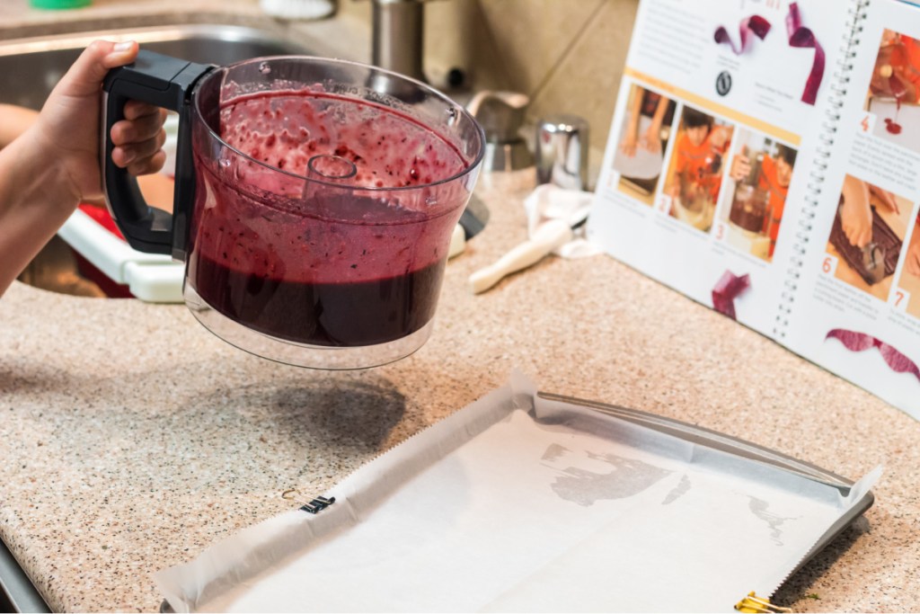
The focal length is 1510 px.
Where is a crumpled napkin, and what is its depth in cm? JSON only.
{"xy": [562, 211], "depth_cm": 135.6}
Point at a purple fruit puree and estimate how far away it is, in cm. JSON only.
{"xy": [322, 226], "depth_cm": 94.8}
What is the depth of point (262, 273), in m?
0.970
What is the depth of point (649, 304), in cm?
125.7
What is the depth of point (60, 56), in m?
1.652
